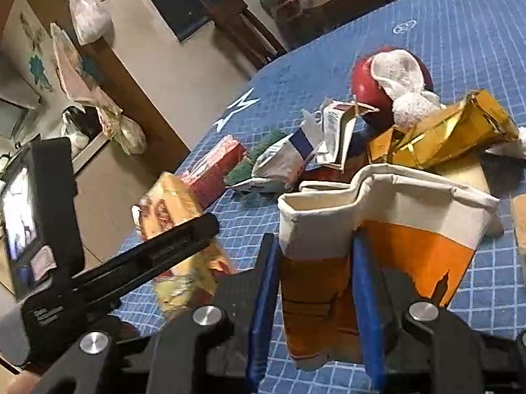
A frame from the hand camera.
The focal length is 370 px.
### Moving the yellow wrapper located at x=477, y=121 which way, left or right, would make it more off-centre in the picture?
right

### Which way does the yellow wrapper travel if it's shoved outward, away from the photo's middle, left or right?
right

